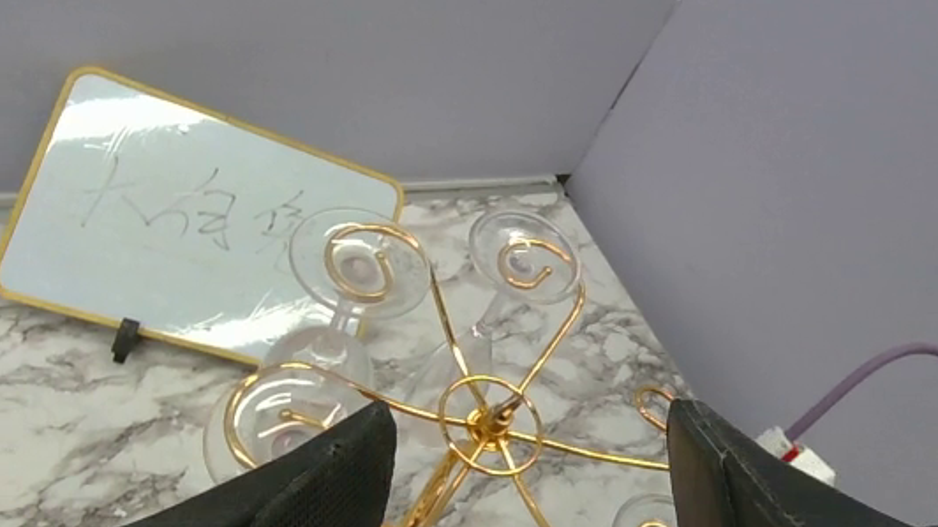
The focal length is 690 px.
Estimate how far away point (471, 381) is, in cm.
35.7
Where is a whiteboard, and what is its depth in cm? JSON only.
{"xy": [161, 207], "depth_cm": 60.8}
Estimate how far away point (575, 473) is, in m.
0.755
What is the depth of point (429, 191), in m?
0.913
